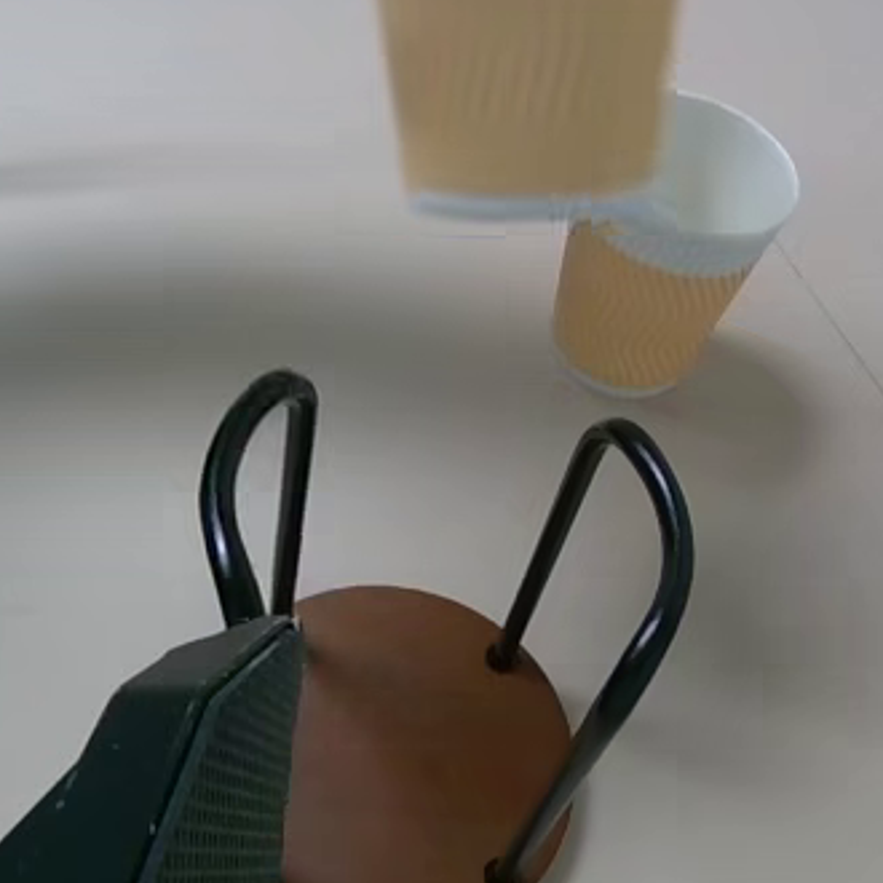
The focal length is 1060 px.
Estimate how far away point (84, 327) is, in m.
0.360
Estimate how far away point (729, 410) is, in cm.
39.5
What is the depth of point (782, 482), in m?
0.381
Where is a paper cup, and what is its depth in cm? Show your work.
Location: (651, 279)
Endpoints: (581, 377), (746, 118)
Size in the image = √((746 - 581)² + (377 - 118)²) = 307 px
Real size ≈ 10.3 cm
Distance = focal length · real size / size in the image = 1060 · 10.3 / 307 = 35.6 cm
